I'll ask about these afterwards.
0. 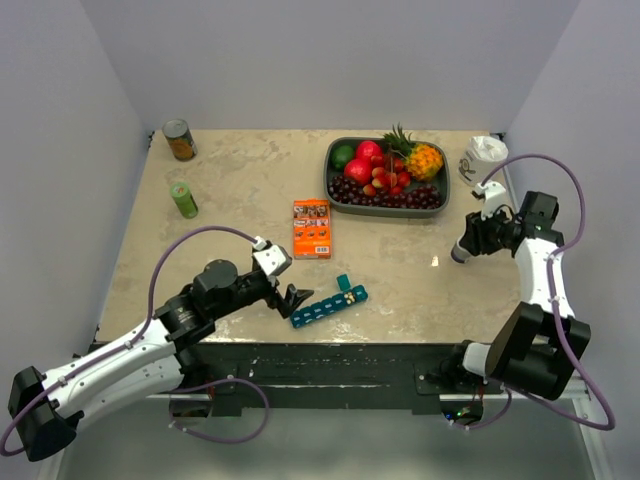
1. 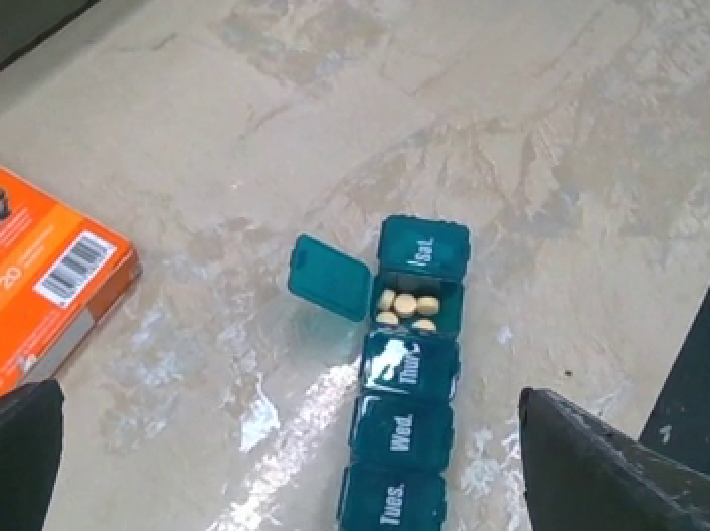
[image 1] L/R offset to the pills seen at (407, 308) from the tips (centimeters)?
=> right 4.4
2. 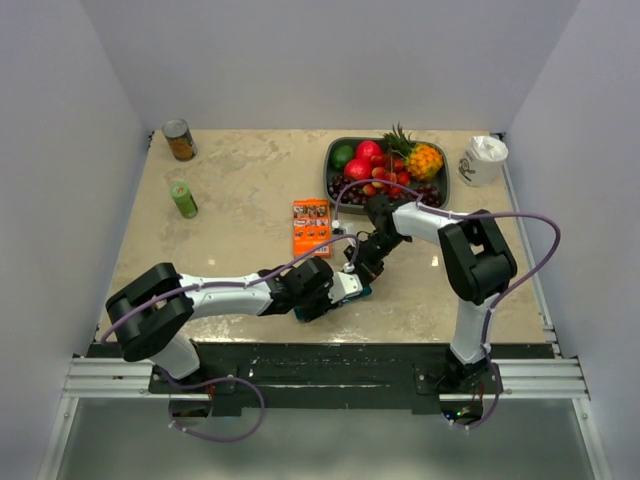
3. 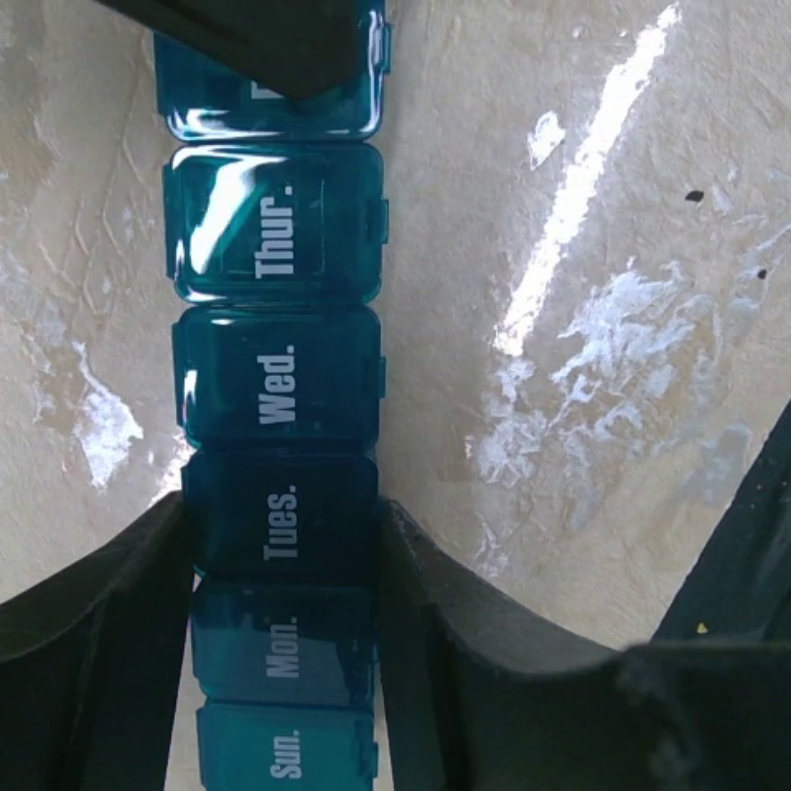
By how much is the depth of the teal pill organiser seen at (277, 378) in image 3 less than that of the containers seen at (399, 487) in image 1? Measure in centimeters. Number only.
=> 17.7
